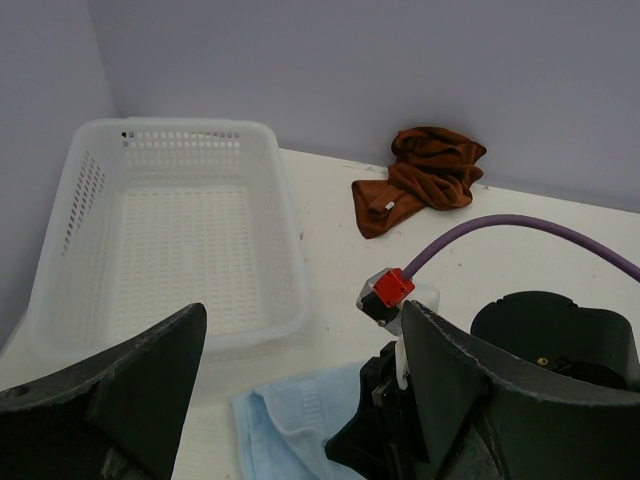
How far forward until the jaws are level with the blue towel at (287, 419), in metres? roughly 0.059m
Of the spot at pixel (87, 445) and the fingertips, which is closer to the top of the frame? the fingertips
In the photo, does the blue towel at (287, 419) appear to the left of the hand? yes
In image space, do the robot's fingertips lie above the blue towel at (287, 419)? yes
